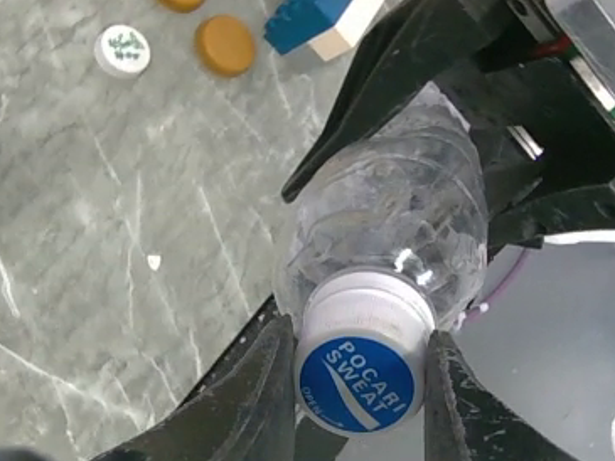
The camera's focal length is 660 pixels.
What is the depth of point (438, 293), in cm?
16.7
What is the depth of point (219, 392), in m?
0.100
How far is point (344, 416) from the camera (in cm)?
14.0
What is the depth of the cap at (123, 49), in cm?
40.9
